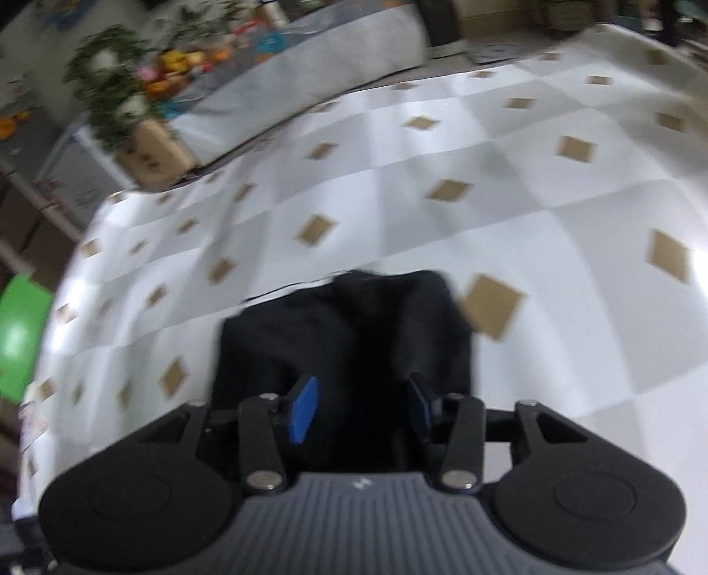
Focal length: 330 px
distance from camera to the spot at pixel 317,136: 547 millimetres.
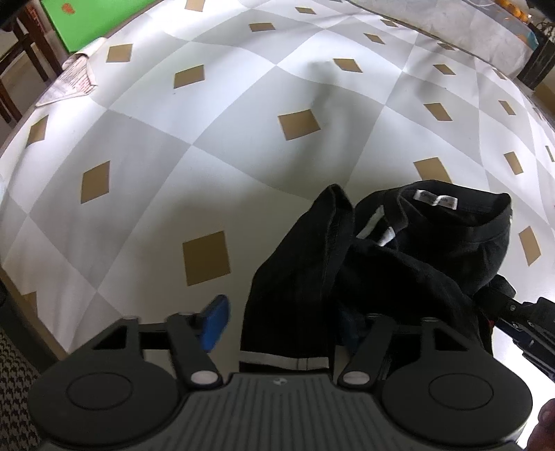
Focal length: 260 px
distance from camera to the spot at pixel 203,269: 228 millimetres.
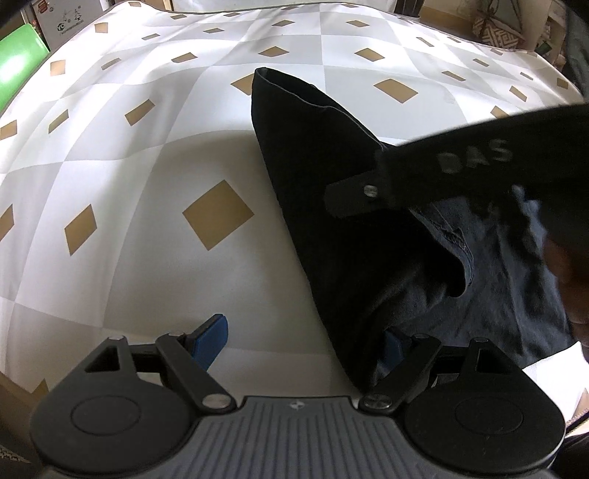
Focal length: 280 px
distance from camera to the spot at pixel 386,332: 128 millimetres.
